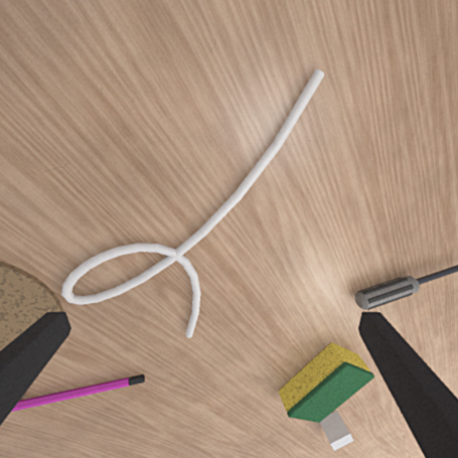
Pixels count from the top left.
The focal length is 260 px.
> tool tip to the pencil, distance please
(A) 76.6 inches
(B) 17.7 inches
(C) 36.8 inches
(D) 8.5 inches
(D) 8.5 inches
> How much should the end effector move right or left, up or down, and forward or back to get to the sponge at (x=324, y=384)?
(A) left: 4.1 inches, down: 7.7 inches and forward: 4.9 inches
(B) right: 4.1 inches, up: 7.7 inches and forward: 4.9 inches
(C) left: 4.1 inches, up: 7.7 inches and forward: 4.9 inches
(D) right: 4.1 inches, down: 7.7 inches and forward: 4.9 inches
(D) right: 4.1 inches, down: 7.7 inches and forward: 4.9 inches
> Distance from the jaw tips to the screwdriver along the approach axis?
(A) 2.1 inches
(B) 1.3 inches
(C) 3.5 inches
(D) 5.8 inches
(D) 5.8 inches
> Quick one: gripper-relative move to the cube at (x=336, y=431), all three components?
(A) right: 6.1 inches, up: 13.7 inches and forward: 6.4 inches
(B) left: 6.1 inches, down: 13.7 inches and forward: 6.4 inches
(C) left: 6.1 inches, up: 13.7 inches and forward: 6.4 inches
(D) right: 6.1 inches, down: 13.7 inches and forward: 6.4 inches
(D) right: 6.1 inches, down: 13.7 inches and forward: 6.4 inches
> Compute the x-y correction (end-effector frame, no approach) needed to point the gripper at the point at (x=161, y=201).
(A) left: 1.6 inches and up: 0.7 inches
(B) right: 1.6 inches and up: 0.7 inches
(A) left: 1.6 inches and up: 0.7 inches
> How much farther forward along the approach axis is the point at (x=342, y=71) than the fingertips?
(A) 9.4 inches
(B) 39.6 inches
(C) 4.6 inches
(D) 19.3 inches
(C) 4.6 inches
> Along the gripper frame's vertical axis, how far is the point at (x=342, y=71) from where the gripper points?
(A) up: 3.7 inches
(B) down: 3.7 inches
(A) up: 3.7 inches
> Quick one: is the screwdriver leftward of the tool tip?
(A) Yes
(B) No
(B) No
